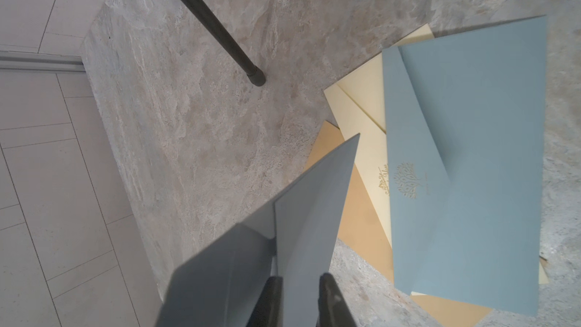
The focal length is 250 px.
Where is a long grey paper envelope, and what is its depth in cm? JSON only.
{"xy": [475, 73], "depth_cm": 20.0}
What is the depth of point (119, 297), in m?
0.60
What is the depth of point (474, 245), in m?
0.22
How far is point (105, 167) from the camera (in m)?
0.64
